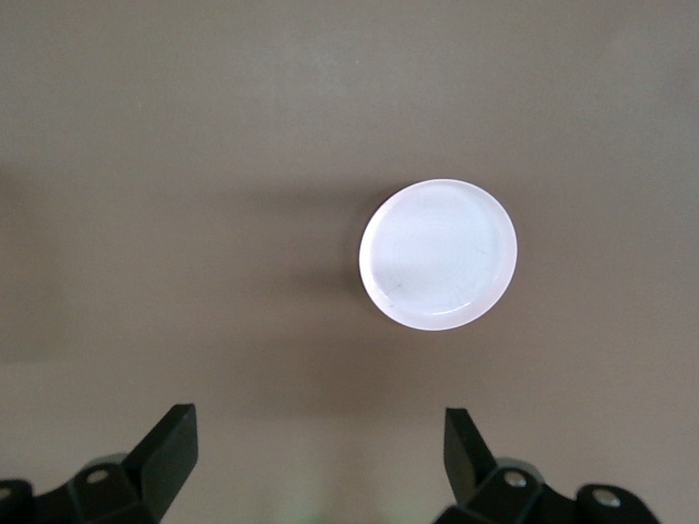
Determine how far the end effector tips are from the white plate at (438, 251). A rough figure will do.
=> 0.37 m
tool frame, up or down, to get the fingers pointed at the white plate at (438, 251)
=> up
